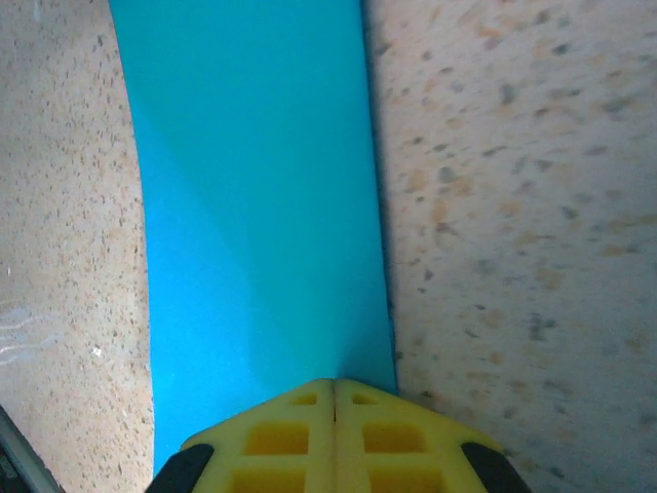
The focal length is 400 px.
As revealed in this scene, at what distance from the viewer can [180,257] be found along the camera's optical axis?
13.3 centimetres

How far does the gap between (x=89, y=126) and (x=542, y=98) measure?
173 millimetres

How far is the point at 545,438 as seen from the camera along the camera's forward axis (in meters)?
0.066

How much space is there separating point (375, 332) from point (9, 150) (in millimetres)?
279

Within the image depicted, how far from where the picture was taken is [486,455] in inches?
2.37

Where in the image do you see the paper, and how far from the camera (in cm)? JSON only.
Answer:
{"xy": [258, 185], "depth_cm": 10.4}

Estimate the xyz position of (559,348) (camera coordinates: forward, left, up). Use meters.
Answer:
(0.064, -0.037, -0.016)

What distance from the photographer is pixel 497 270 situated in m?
0.068

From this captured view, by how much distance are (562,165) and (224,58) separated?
87 mm

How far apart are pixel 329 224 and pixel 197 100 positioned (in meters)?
0.059

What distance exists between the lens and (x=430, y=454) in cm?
6.1

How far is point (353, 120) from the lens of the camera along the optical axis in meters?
0.083

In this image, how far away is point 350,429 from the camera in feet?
0.223

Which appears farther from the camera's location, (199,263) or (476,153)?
(199,263)

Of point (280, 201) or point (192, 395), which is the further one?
point (192, 395)

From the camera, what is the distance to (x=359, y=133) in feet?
0.269

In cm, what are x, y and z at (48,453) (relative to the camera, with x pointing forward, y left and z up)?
(28.2, 19.9, -14.3)

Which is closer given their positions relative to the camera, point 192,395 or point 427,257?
point 427,257
